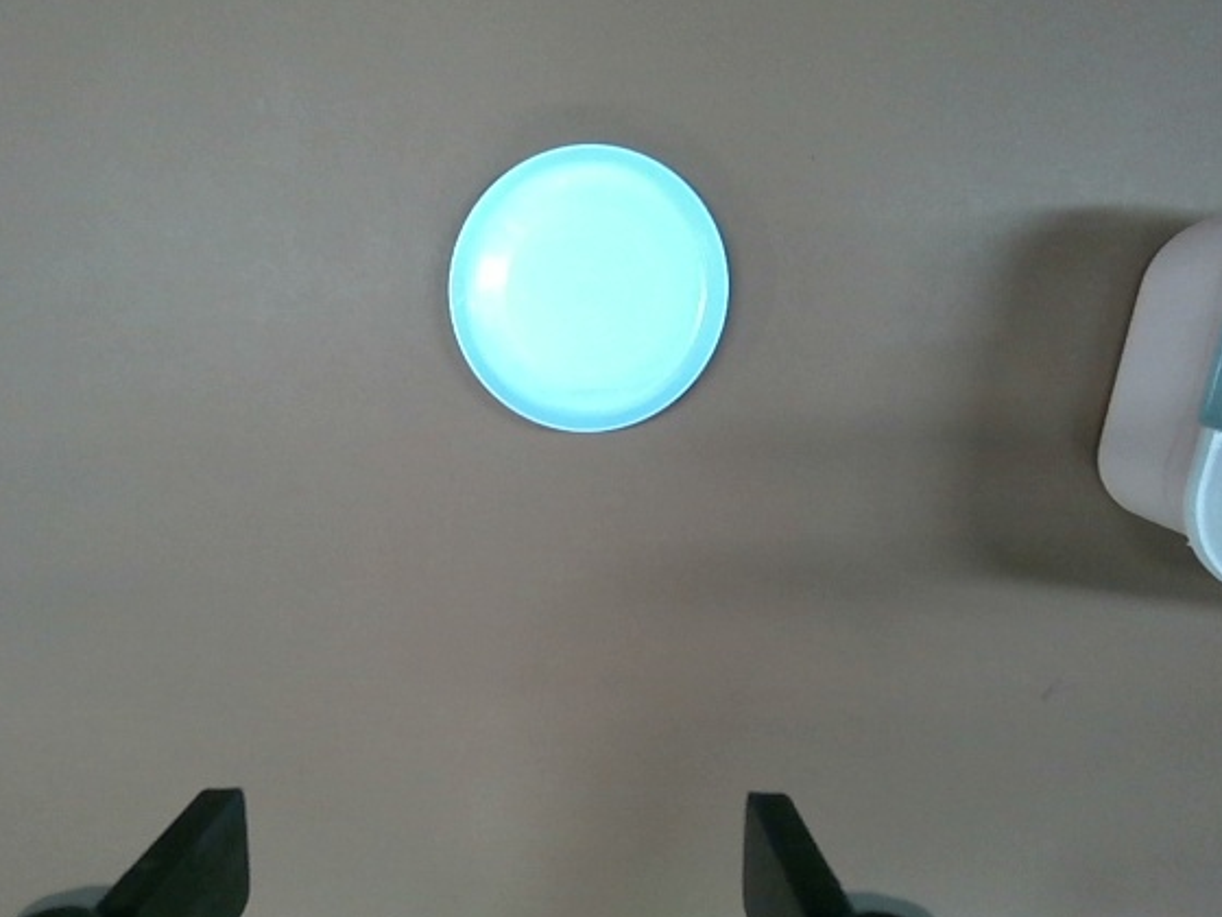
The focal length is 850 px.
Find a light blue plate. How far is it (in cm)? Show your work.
Pixel: (588, 271)
Opposite edges: (589, 145), (589, 431)
Size in the image = 431 − 145 = 286 px
Actual size ≈ 18.5 cm
Depth = focal length × actual size / size in the image = 850 × 18.5 / 286 = 55.0 cm
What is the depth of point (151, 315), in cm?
59.3
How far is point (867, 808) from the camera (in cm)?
65.3
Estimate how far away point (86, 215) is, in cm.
58.0
